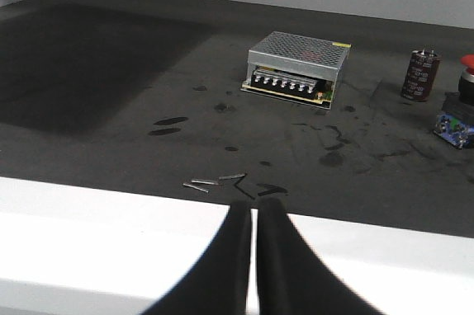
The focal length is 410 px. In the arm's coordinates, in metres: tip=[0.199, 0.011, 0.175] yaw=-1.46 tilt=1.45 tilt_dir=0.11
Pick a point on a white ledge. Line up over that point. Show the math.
White ledge: pixel (99, 223)
Where the gripper would land: below the image
Error right in the image ≈ -0.074 m
Error up in the image ≈ 0.071 m
Image right, in the arm's axes = (cos(yaw), sin(yaw)) = (cos(-1.46), sin(-1.46)) = (0.111, -0.994)
Image up, in the arm's axes = (-sin(yaw), cos(yaw)) = (0.994, 0.111)
Move = error right * image right + error up * image up = -0.074 * (0.111, -0.994) + 0.071 * (0.994, 0.111) = (0.062, 0.081) m
Goal = tip + move = (0.199, 0.011) + (0.062, 0.081) = (0.261, 0.092) m
Distance to move = sqrt(0.062^2 + 0.081^2) = 0.102 m
Lined up already (within 0.02 m)? 0.102 >= 0.02, so no
